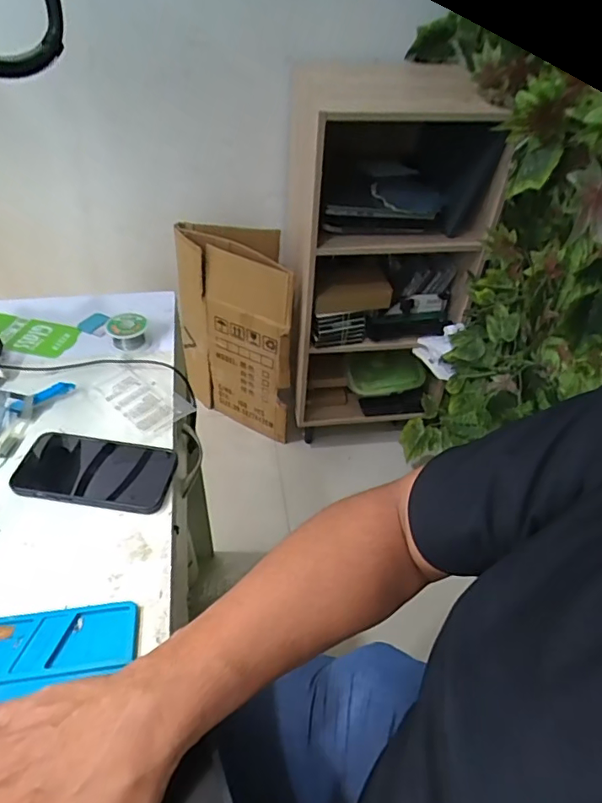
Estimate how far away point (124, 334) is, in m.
0.660
